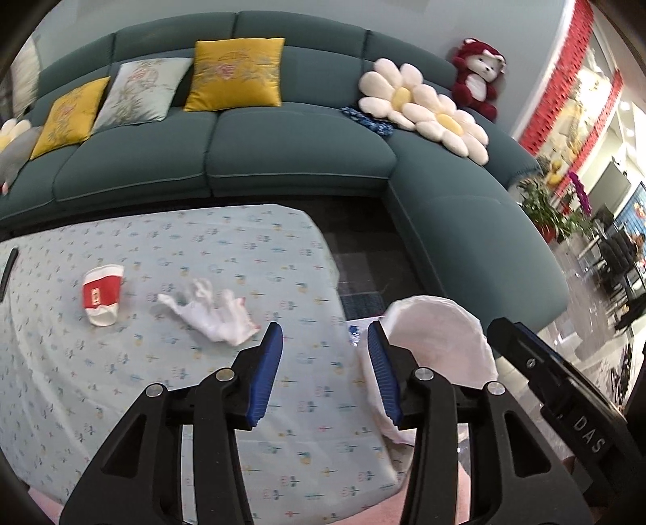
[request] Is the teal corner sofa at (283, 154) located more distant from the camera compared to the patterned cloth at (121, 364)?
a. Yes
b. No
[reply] a. Yes
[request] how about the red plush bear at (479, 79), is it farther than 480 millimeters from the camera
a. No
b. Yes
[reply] b. Yes
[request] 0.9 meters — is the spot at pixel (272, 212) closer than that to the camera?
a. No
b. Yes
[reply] b. Yes
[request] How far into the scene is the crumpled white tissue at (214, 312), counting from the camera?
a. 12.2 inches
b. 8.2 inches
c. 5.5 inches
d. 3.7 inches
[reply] a. 12.2 inches
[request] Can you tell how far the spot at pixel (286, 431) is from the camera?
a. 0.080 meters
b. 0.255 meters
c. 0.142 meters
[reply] b. 0.255 meters
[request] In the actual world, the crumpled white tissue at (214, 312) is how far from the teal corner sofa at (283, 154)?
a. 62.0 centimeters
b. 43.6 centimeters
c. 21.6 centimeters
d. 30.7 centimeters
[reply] a. 62.0 centimeters
